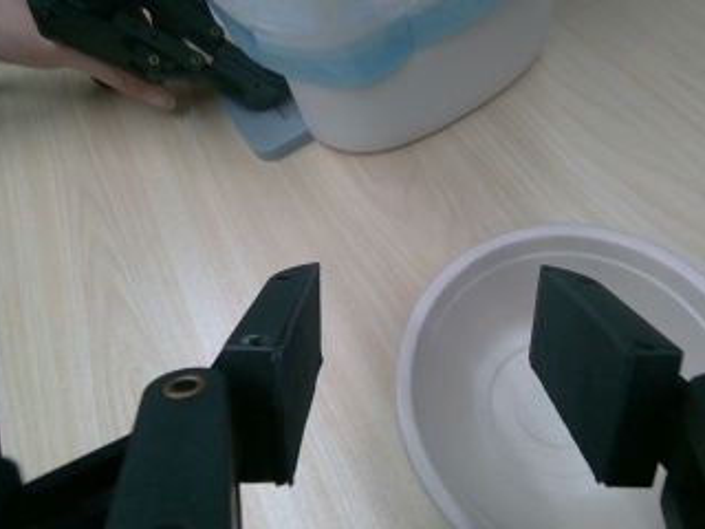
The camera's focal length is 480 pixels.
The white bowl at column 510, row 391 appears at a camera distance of 0.210 m.
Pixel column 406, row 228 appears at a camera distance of 0.259 m.
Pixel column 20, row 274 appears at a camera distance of 0.290 m.
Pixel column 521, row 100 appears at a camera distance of 0.290 m.
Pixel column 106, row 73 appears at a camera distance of 0.289 m.
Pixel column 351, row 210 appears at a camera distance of 0.272 m.
